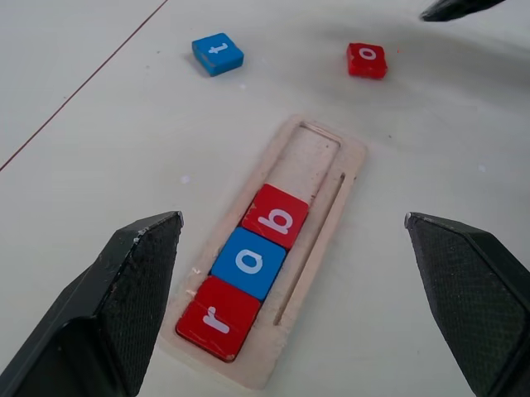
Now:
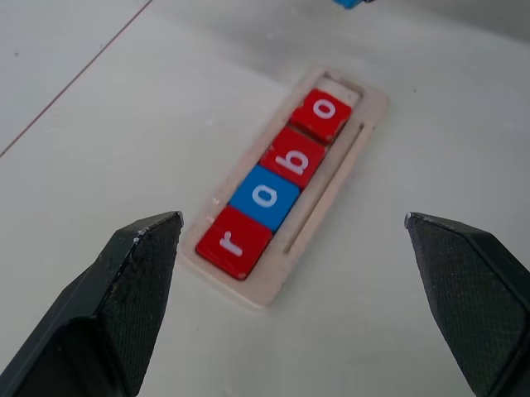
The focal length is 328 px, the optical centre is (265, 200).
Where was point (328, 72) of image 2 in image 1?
[303, 122]
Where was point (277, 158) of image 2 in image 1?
[260, 217]
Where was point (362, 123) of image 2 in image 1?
[343, 173]
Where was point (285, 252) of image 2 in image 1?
[275, 323]
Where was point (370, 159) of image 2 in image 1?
[355, 211]
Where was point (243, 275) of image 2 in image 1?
[232, 355]
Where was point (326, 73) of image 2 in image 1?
[302, 122]
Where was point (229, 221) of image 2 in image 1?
[212, 293]
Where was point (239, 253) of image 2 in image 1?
[226, 330]
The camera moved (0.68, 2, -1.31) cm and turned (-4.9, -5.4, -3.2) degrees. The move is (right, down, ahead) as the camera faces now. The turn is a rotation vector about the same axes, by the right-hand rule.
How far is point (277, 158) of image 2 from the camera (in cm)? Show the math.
In image 1: (260, 217)
Lens distortion: small
Without the rotation = (260, 217) rotated by (4.9, 5.4, 3.2) degrees = (291, 189)
Parallax in y = 189 − 158 = 31 px
Pixels from centre = 189 − 200 = -11 px
Depth = (focal length × move down − pixels from centre × move ahead) ÷ parallax = (328 × 2 − (-11) × (-1.31)) ÷ 31 = (656 − 14.41) ÷ 31 = 641.59 ÷ 31 = 20.7 cm
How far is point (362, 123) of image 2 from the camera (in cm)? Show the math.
In image 1: (343, 173)
Lens distortion: small
Without the rotation = (343, 173) rotated by (4.9, 5.4, 3.2) degrees = (380, 149)
Parallax in y = 149 − 123 = 26 px
Pixels from centre = 149 − 200 = -51 px
Depth = (focal length × move down − pixels from centre × move ahead) ÷ parallax = (328 × 2 − (-51) × (-1.31)) ÷ 26 = (656 − 66.81) ÷ 26 = 589.19 ÷ 26 = 22.7 cm
